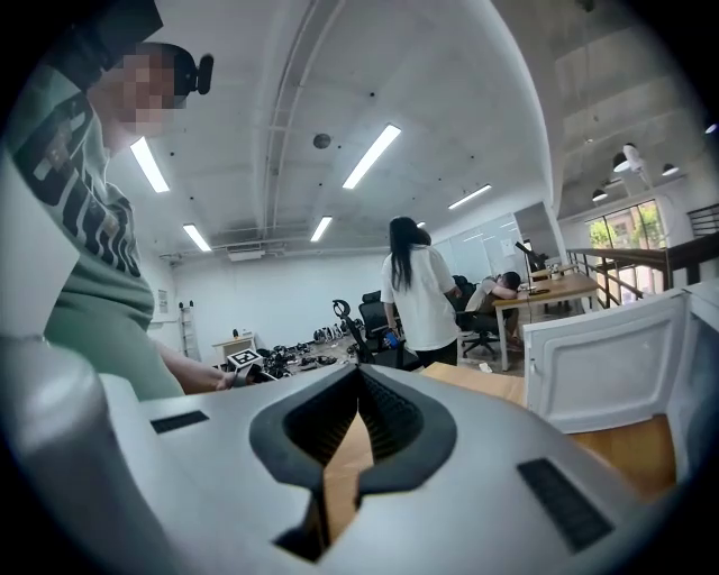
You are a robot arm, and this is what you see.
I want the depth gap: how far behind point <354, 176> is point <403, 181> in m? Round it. Roughly 1.6 m.
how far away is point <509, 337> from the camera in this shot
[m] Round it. Roughly 1.6 m from the viewpoint.
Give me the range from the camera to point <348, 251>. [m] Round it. Looks like 5.6 m.
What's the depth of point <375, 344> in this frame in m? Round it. Maybe 2.2 m.
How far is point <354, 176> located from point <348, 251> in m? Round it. It's about 3.4 m.
